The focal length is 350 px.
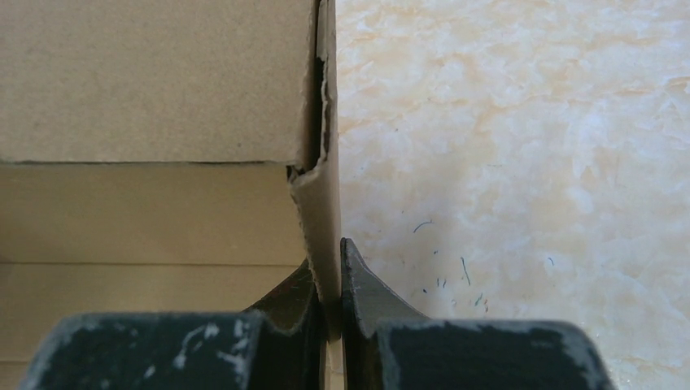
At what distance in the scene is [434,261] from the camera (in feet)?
1.023

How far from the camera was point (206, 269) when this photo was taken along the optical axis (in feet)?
0.741

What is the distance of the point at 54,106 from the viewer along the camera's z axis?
0.229ft

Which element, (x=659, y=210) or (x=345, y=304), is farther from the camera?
(x=659, y=210)

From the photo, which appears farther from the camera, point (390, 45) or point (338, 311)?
point (390, 45)

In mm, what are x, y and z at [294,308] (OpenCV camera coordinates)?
(-11, 24, 77)

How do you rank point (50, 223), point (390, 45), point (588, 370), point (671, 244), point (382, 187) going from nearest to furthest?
point (588, 370)
point (50, 223)
point (671, 244)
point (382, 187)
point (390, 45)

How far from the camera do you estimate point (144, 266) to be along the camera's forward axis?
22.6cm

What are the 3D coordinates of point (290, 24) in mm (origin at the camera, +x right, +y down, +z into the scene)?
(-12, -38, 78)

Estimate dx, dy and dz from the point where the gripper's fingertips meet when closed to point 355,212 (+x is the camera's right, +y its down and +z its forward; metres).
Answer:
(0.014, -0.005, 0.207)

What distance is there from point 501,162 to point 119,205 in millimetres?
296

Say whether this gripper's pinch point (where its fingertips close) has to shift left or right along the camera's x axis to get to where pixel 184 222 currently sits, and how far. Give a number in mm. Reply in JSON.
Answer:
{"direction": "left", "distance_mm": 82}

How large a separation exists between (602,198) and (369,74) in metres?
0.263

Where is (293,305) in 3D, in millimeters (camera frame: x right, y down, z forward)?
(-12, 24, 80)

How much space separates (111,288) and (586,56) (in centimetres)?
43.1

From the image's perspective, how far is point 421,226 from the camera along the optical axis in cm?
32.6

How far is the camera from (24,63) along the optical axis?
7.5 cm

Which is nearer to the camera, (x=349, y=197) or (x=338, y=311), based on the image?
(x=338, y=311)

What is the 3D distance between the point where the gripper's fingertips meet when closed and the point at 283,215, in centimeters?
4.4

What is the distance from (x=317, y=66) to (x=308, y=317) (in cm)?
5.3

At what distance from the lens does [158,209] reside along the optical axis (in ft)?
0.578

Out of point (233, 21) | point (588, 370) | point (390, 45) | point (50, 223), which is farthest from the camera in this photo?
point (390, 45)

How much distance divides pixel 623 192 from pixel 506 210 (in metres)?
0.088

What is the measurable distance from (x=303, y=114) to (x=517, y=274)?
10.80 inches

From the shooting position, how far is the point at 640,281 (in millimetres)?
254

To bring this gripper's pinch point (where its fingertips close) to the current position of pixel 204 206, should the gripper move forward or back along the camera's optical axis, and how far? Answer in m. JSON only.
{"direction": "forward", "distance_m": 0.027}

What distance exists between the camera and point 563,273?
0.273m
